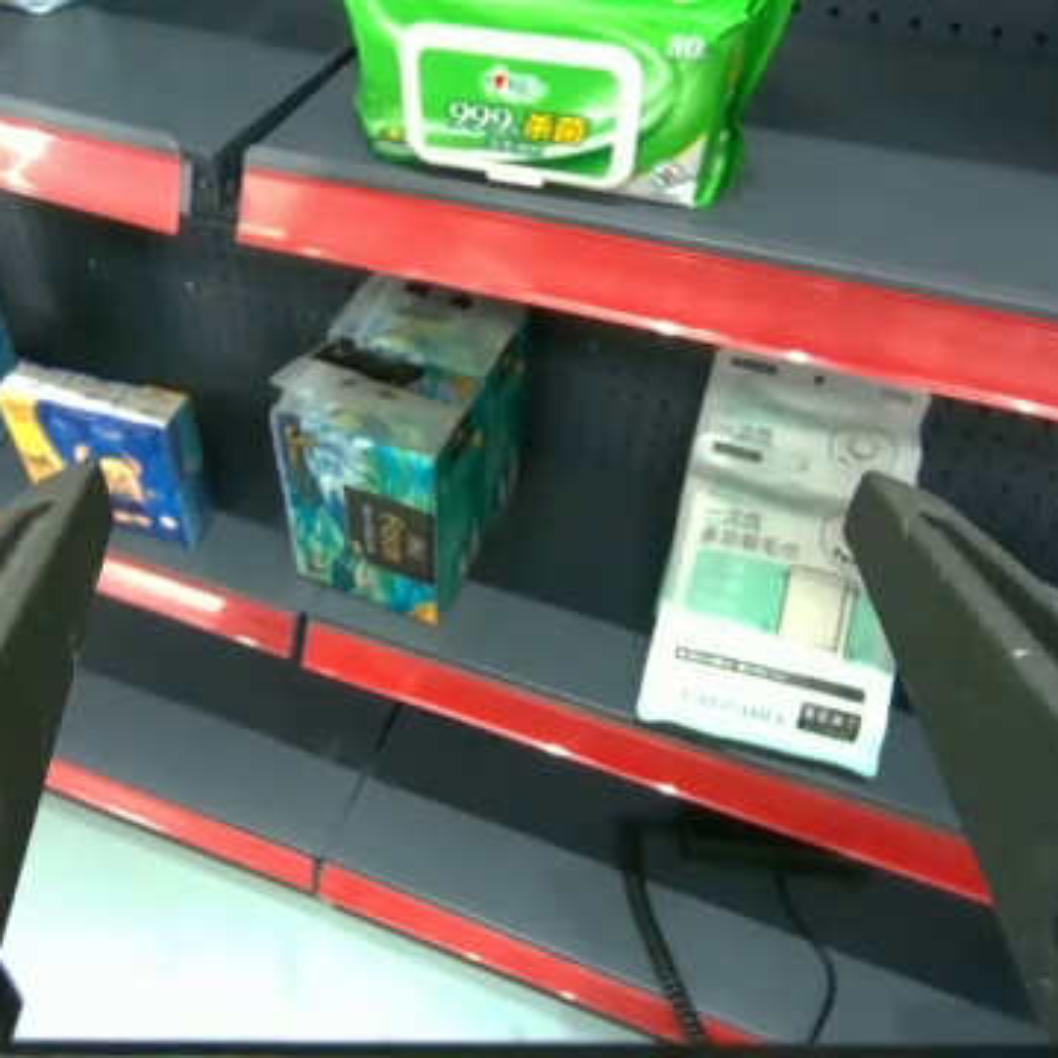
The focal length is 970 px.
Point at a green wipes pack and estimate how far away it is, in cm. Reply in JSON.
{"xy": [548, 86], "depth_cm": 43.1}
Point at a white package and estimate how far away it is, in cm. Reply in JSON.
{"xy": [786, 559], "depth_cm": 70.0}
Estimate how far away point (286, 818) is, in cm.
99.2
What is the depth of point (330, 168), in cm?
48.9
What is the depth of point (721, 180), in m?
0.472
